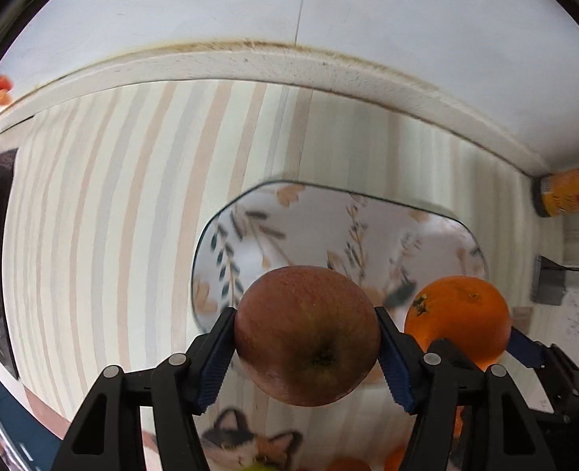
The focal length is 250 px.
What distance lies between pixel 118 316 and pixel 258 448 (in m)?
0.205

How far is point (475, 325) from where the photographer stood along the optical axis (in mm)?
90

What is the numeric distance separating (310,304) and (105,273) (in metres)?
0.217

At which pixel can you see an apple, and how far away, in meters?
(307, 336), 0.078 meters

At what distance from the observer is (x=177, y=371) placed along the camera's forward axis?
0.062 m

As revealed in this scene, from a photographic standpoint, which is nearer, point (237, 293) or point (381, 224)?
point (237, 293)

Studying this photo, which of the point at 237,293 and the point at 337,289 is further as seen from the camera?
the point at 237,293

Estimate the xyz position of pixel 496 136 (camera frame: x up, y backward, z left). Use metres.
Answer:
(0.142, -0.225, -0.283)

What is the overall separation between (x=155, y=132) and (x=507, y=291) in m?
0.467

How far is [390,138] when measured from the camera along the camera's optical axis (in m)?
0.219

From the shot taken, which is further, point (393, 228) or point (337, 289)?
point (393, 228)

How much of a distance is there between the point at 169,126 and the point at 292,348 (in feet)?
0.736

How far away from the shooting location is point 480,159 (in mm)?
231

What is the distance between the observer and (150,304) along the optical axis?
0.192 meters

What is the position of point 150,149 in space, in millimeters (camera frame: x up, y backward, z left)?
(83, -197, 134)

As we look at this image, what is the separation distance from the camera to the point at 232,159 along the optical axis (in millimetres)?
204

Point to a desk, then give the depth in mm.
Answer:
(102,198), 191 mm

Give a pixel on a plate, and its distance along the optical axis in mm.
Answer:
(245,230), 190 mm

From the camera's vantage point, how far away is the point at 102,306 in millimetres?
186

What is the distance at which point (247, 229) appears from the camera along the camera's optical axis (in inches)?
7.50
